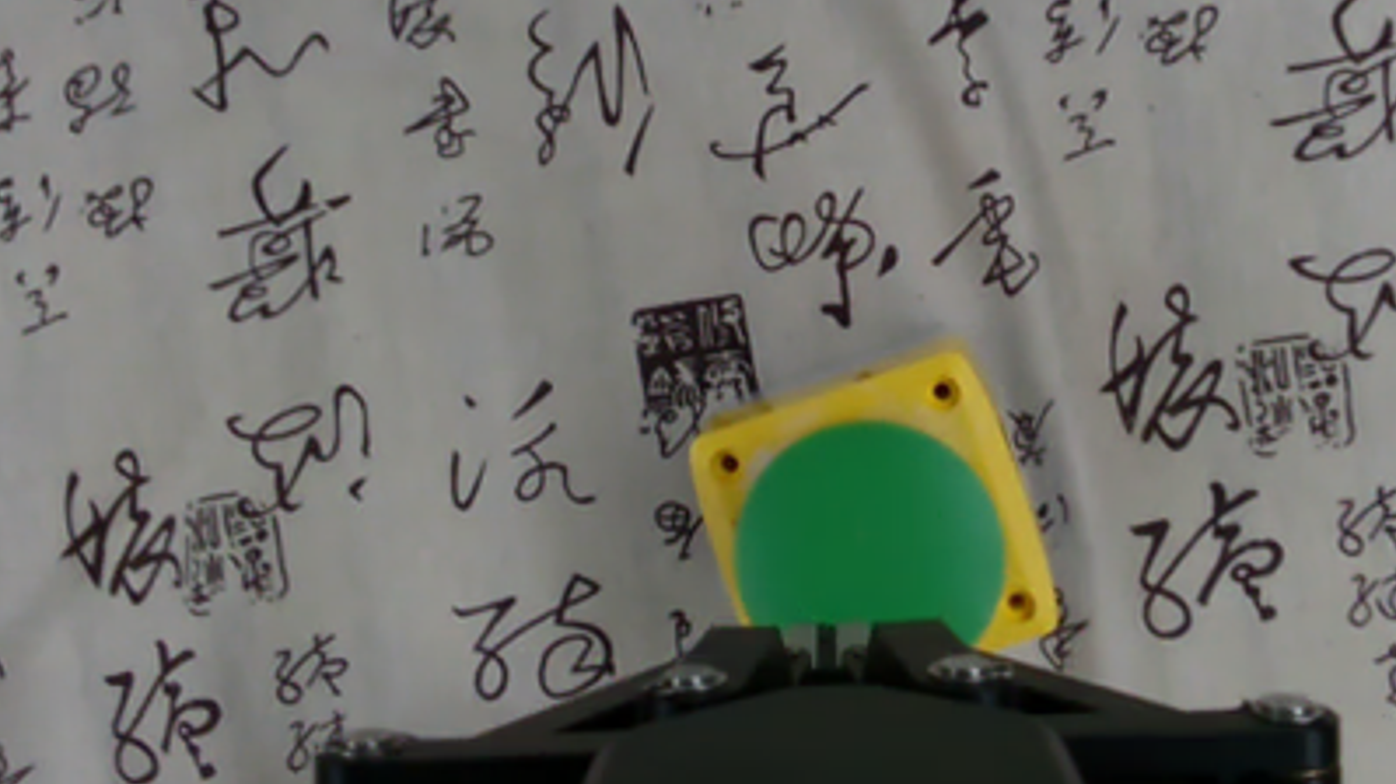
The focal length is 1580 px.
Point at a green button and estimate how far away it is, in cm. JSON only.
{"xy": [869, 544], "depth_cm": 34.3}
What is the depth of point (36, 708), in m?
0.446
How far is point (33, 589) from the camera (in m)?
0.441
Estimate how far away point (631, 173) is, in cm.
42.9
